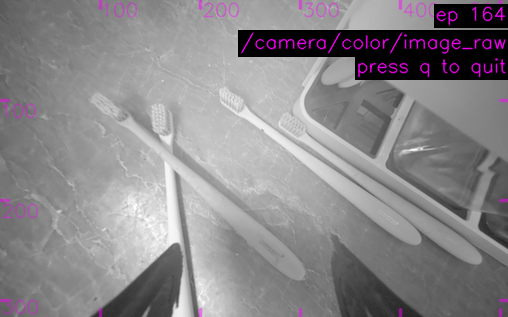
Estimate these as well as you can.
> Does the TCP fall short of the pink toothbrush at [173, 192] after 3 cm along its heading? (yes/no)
Yes
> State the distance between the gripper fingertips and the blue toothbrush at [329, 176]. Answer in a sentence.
The distance from the fingertips to the blue toothbrush at [329, 176] is 7.8 cm.
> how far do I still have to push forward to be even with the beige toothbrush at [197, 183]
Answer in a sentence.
The along-axis distance from the fingertips to the beige toothbrush at [197, 183] works out to 4.7 cm.
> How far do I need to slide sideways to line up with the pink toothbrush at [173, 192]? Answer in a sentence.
The left/right displacement of the pink toothbrush at [173, 192] relative to the tool tip is 6.2 cm left.
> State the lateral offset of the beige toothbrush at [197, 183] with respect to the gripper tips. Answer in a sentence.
Taken left-right from the claw, the beige toothbrush at [197, 183] is located 4.4 cm left.
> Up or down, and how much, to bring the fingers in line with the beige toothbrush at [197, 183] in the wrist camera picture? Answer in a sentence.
To line the gripper up with the beige toothbrush at [197, 183] in its own frame, it must move 1.0 cm up.
